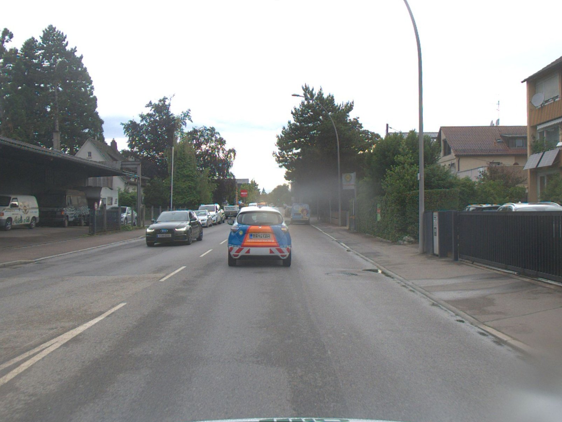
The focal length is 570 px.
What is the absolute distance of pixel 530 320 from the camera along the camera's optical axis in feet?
25.0

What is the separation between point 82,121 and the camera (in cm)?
6928

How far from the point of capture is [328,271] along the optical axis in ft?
46.3

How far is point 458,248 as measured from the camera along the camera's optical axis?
18330 millimetres

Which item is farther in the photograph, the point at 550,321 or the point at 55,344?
the point at 550,321

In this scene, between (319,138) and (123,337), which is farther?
(319,138)

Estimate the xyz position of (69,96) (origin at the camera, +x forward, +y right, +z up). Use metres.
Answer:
(67.33, -25.21, 12.96)

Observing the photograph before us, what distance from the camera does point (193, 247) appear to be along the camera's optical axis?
2211cm

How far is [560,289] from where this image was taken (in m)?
9.96

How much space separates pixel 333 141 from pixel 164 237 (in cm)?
3112

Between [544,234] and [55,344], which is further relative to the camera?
[544,234]

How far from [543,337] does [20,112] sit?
215 feet

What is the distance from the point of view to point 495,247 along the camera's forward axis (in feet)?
44.1

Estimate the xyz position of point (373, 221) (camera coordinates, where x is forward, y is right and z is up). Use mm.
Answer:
(29303, 4786, -510)

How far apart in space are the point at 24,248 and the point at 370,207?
657 inches

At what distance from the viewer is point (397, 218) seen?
75.8 feet

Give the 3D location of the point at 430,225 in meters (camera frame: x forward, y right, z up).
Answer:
(18.34, 4.80, -0.46)

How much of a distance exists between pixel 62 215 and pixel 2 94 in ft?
107

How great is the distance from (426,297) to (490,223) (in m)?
4.71

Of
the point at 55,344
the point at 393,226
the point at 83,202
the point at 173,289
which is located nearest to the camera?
the point at 55,344

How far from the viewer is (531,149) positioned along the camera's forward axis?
36606 millimetres

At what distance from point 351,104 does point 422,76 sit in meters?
36.7

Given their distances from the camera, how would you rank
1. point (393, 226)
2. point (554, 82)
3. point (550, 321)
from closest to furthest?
point (550, 321)
point (393, 226)
point (554, 82)
